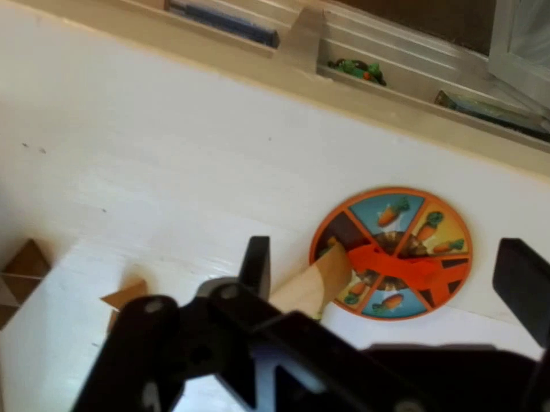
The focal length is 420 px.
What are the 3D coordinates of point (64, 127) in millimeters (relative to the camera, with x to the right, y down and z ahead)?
(-111, -42, 232)

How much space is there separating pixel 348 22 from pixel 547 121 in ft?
1.810

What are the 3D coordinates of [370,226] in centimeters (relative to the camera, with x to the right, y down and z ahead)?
(5.6, 1.2, 24.2)

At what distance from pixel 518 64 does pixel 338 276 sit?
892mm

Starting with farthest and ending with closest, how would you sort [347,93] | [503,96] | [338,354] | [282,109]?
1. [503,96]
2. [347,93]
3. [282,109]
4. [338,354]

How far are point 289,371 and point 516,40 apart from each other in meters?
1.127

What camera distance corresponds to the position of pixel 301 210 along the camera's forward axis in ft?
0.796

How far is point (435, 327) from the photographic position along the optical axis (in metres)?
0.277

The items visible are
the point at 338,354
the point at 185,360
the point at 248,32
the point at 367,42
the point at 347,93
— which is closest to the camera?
the point at 338,354

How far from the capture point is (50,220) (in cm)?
26.3

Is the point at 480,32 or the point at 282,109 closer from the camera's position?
the point at 282,109

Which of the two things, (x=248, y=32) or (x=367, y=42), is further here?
(x=367, y=42)

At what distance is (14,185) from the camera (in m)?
0.253

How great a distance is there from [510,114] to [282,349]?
82.5 cm

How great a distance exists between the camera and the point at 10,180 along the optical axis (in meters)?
0.252

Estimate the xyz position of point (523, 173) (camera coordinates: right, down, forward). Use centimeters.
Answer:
(13.4, -1.7, 21.8)

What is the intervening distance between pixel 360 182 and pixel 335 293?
0.067 metres

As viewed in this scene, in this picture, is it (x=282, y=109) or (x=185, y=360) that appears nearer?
(x=185, y=360)

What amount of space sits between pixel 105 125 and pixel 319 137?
0.113 m

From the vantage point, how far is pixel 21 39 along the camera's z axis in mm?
212

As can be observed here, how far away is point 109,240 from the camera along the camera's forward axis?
10.49 inches

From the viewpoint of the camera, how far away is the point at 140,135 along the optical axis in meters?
0.230

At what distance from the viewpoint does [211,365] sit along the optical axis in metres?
0.117
